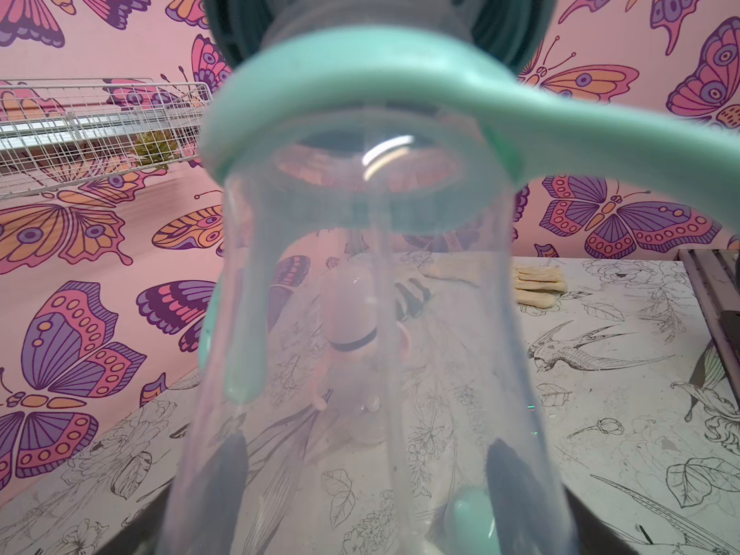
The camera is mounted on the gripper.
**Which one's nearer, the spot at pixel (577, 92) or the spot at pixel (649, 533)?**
The spot at pixel (649, 533)

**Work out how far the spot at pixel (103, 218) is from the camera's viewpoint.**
Approx. 0.484 m

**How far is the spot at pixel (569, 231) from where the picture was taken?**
Approx. 0.651 m

